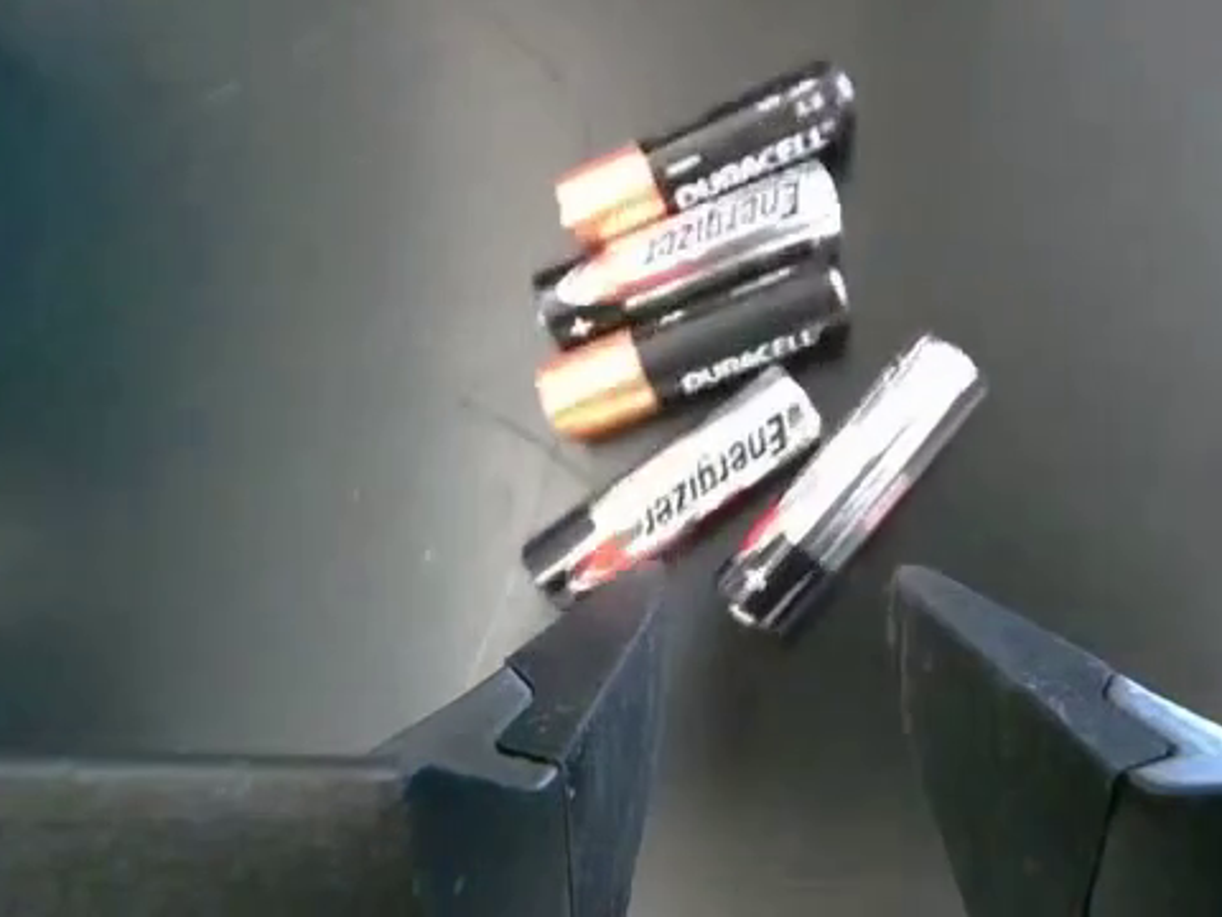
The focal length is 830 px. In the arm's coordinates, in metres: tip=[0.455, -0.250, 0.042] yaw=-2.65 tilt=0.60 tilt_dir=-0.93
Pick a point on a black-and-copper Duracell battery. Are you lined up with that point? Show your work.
Black-and-copper Duracell battery: at (780, 126)
Spot straight below the gripper: (783, 618)
Offset right in the picture ≈ 0.002 m
Offset up in the picture ≈ 0.078 m
Picture right, in the arm's axes = (cos(yaw), sin(yaw)) = (cos(-2.65), sin(-2.65)) = (-0.882, -0.472)
Picture up, in the arm's axes = (-sin(yaw), cos(yaw)) = (0.472, -0.882)
Move = offset right * picture right + offset up * picture up = 0.002 * (-0.882, -0.472) + 0.078 * (0.472, -0.882) = (0.035, -0.070) m
Target = tip + move = (0.455, -0.250) + (0.035, -0.070) = (0.490, -0.320) m
Length of the move = sqrt(0.035^2 + (-0.070)^2) = 0.078 m
Lined up (within 0.02 m)? 0.078 >= 0.02, so no
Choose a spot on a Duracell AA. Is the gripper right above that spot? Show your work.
Duracell AA: at (780, 317)
Spot straight below the gripper: (783, 618)
Offset right in the picture ≈ 0.001 m
Offset up in the picture ≈ 0.045 m
Picture right, in the arm's axes = (cos(yaw), sin(yaw)) = (cos(-2.65), sin(-2.65)) = (-0.882, -0.472)
Picture up, in the arm's axes = (-sin(yaw), cos(yaw)) = (0.472, -0.882)
Move = offset right * picture right + offset up * picture up = 0.001 * (-0.882, -0.472) + 0.045 * (0.472, -0.882) = (0.020, -0.040) m
Target = tip + move = (0.455, -0.250) + (0.020, -0.040) = (0.475, -0.290) m
Length of the move = sqrt(0.020^2 + (-0.040)^2) = 0.045 m
Lined up (within 0.02 m)? 0.045 >= 0.02, so no
